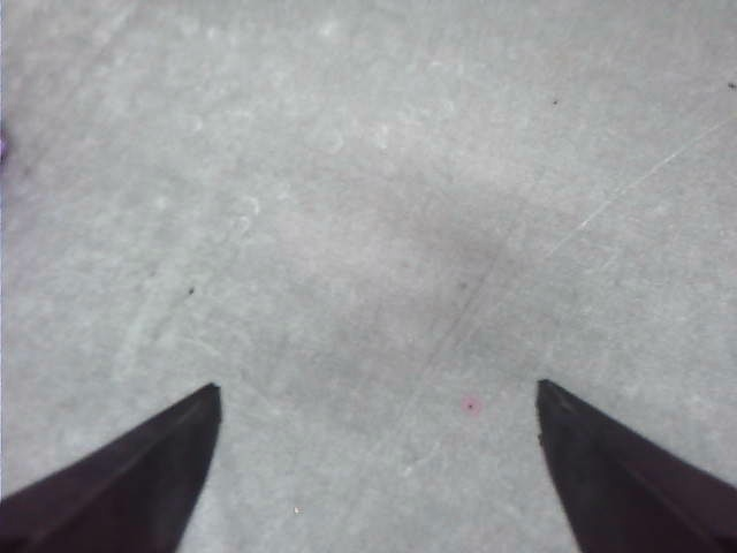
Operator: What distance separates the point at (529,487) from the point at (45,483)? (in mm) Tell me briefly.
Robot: Close to 224 mm.
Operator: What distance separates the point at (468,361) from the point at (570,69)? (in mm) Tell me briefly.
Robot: Close to 196 mm.
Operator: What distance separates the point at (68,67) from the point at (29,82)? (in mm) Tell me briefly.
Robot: Close to 24 mm.
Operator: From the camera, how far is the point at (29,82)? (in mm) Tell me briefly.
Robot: The depth is 315 mm.
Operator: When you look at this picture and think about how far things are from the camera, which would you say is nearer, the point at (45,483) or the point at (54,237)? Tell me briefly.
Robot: The point at (45,483) is the nearer one.
